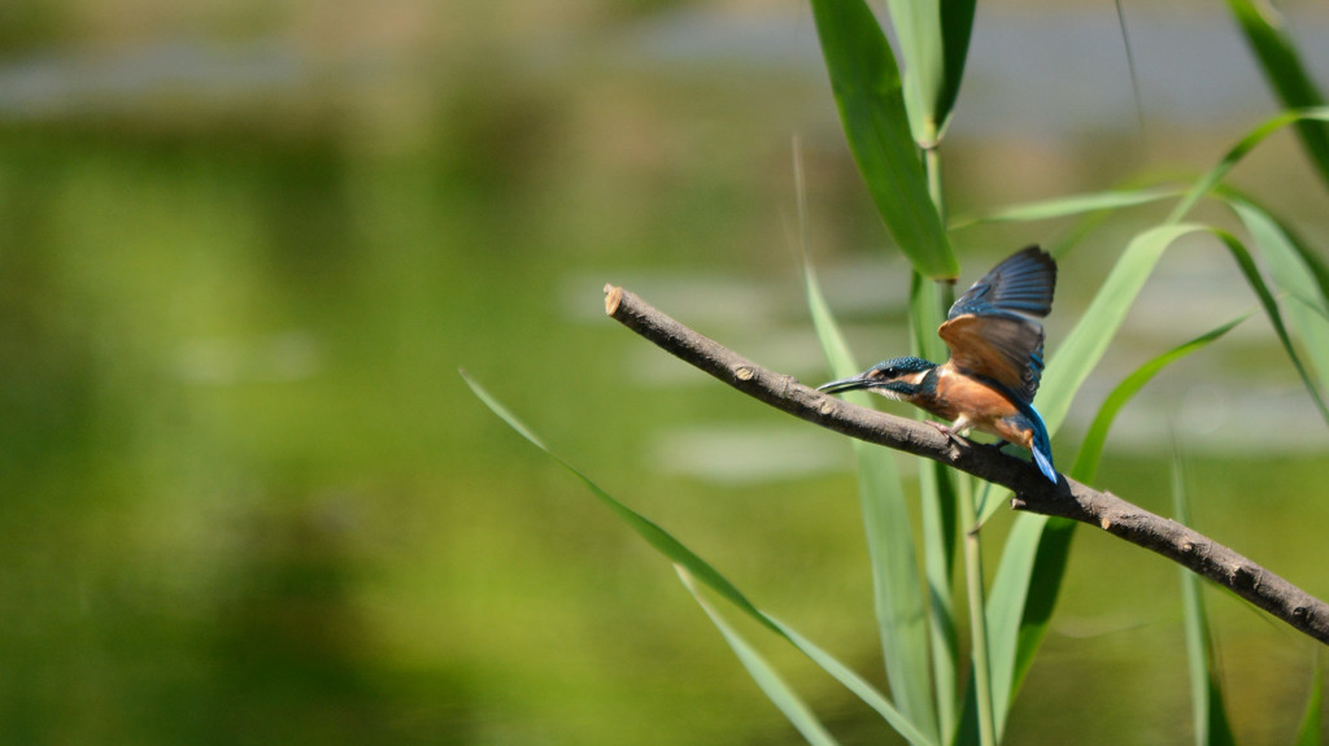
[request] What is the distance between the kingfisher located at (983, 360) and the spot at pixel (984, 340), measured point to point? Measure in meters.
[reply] 0.026 m.
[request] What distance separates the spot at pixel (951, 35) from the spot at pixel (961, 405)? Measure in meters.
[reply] 0.286 m.
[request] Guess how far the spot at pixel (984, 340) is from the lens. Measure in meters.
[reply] 0.807 m.
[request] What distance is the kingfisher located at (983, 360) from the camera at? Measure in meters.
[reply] 0.831 m.
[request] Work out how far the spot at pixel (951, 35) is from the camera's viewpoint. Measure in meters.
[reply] 0.999 m.
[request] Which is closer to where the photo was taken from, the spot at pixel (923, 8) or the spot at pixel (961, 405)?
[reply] The spot at pixel (961, 405).
